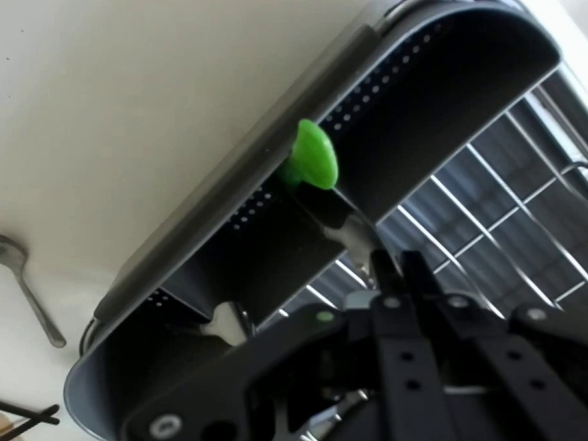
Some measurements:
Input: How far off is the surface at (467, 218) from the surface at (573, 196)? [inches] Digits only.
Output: 3.0
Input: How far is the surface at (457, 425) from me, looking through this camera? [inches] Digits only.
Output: 3.3
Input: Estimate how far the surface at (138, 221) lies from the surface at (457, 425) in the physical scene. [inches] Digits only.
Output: 13.7
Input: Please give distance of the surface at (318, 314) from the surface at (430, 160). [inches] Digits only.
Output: 4.6
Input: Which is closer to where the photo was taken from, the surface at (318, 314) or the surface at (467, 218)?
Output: surface at (318, 314)
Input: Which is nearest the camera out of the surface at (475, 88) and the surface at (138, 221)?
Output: surface at (475, 88)
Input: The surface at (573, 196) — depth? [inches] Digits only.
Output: 13.3
